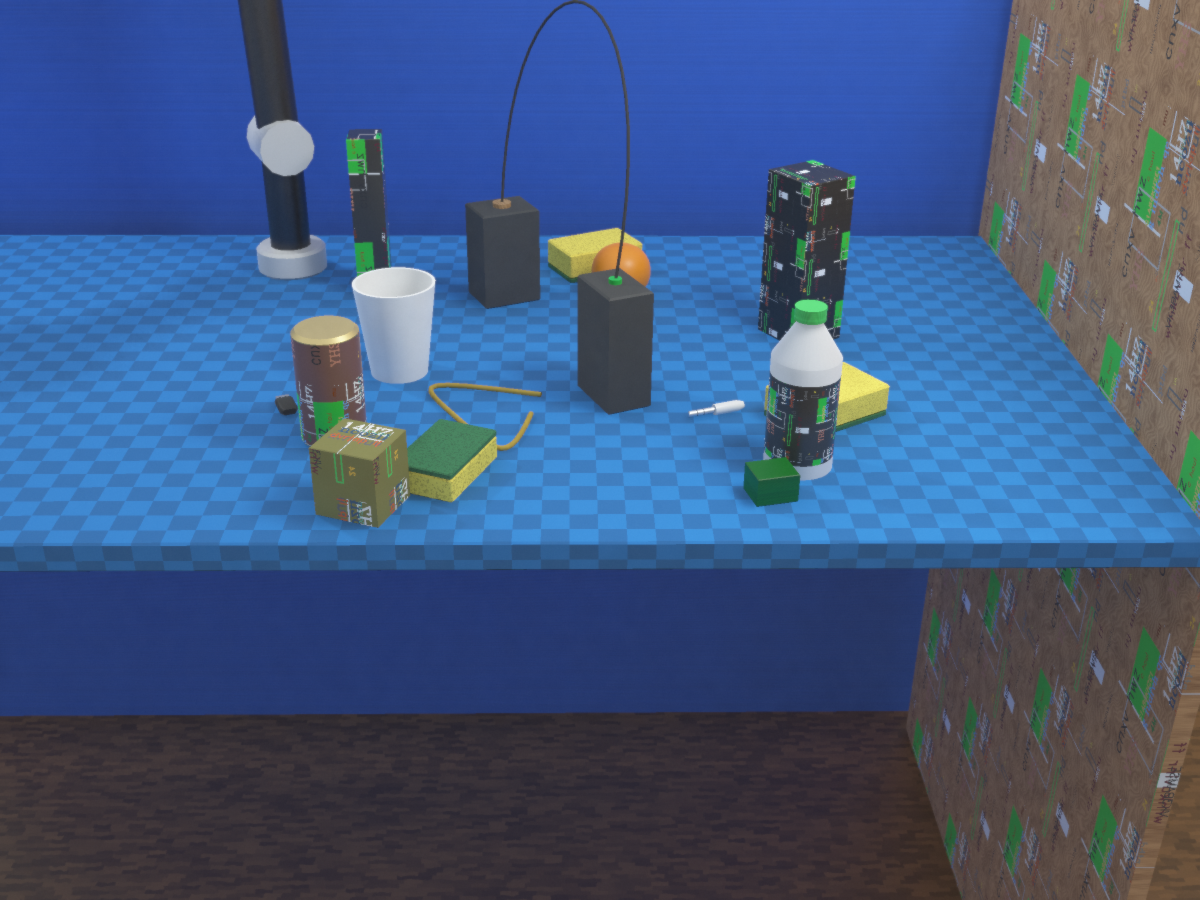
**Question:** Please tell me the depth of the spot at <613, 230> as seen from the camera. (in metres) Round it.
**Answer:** 1.8 m

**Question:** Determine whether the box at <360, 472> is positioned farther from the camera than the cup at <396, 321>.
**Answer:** no

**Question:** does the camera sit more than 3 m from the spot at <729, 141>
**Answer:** no

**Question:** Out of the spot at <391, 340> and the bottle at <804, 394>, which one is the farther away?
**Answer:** the spot at <391, 340>

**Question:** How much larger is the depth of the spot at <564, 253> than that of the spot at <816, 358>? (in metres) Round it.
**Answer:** 0.5 m

